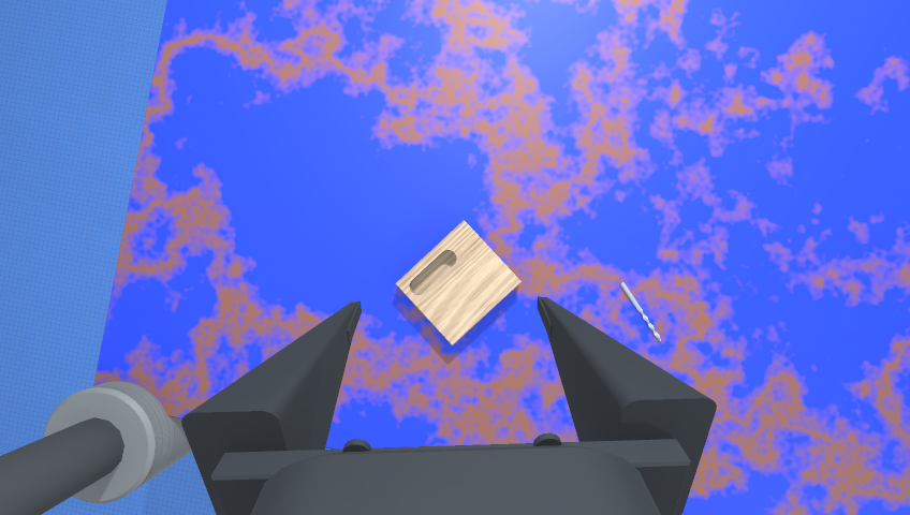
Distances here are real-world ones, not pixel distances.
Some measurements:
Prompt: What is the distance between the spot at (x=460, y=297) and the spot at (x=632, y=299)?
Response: 136mm.

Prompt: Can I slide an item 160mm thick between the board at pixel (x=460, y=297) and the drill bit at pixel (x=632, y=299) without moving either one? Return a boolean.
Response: False

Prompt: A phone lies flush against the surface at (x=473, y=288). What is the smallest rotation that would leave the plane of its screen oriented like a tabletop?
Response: 0°.

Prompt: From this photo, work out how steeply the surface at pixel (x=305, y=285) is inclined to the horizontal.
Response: 0°.

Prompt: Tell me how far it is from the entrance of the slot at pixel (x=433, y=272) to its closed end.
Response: 10mm.

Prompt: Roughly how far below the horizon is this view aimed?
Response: 88°.

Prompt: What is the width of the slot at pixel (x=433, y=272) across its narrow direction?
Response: 13mm.

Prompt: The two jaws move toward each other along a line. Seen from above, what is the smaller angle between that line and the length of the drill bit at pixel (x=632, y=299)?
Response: 58°.

